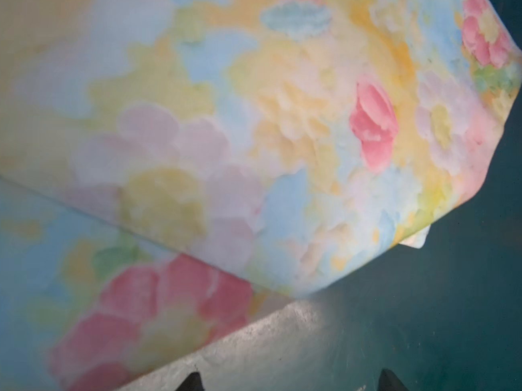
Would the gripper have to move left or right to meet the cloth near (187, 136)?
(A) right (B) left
(B)
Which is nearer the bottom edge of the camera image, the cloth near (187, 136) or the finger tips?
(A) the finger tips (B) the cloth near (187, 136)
(A)
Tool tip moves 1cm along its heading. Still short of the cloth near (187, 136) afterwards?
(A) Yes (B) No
(A)
